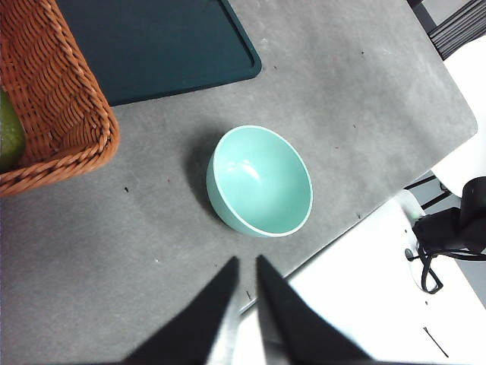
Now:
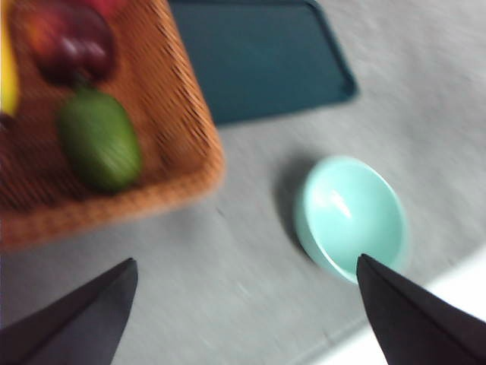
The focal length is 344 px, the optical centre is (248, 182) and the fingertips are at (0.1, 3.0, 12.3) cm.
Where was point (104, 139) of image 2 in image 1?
out of view
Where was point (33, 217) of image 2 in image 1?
out of view
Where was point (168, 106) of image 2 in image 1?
[52, 79]
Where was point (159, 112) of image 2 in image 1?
[42, 87]
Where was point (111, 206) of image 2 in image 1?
out of view
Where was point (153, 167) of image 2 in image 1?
[42, 148]
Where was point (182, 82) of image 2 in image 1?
[65, 53]
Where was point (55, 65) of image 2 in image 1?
out of view
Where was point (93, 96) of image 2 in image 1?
out of view
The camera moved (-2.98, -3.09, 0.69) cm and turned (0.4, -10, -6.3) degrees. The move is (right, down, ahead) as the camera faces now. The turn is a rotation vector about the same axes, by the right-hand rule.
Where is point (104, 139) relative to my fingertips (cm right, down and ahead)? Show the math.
Same point in image 1: out of view, so can't triangulate
Estimated depth: about 24.6 cm
Right of the camera = (x - centre x) * depth / focal length = (104 - 248) * 24.6 / 344 = -10.3 cm
Down from the camera = (y - centre y) * depth / focal length = (139 - 182) * 24.6 / 344 = -3.1 cm
Offset = (right, down, depth) - fingertips = (-10.3, -3.1, 24.6) - (0.1, 3.0, 12.3) = (-10.4, -6.1, 12.3) cm
Between the fingers? no
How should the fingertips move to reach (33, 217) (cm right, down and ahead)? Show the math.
Same point in image 1: out of view, so can't triangulate
Estimated depth: about 22.0 cm
Right of the camera: about -13.6 cm
Down from the camera: about 2.2 cm
Offset = (right, down, depth) - fingertips = (-13.6, 2.2, 22.0) - (0.1, 3.0, 12.3) = (-13.7, -0.8, 9.7) cm
Between the fingers? no
